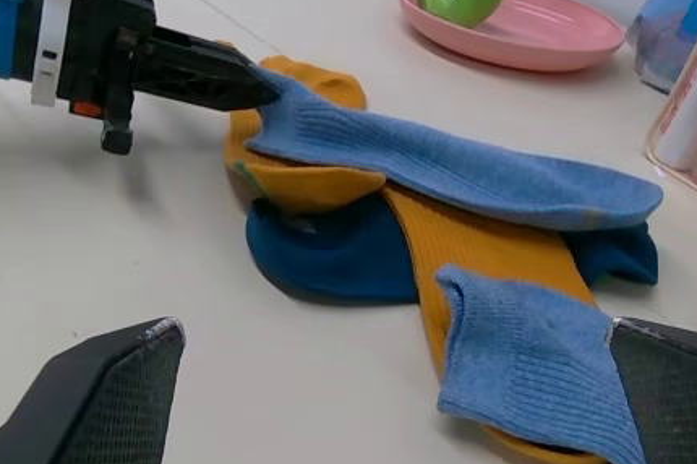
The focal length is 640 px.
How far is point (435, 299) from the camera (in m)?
0.26
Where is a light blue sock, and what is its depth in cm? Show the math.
Pixel: (550, 193)
Endpoints: (260, 110), (643, 221)
Apparent size = sqrt((643 - 260)^2 + (221 - 110)^2) = 399 px
Real size ≈ 20.1 cm
Distance = focal length * real size / apparent size = 640 * 20.1 / 399 = 32.2 cm
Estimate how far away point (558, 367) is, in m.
0.23
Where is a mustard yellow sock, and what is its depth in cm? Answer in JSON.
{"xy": [446, 234], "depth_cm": 29.8}
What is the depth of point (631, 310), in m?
0.28
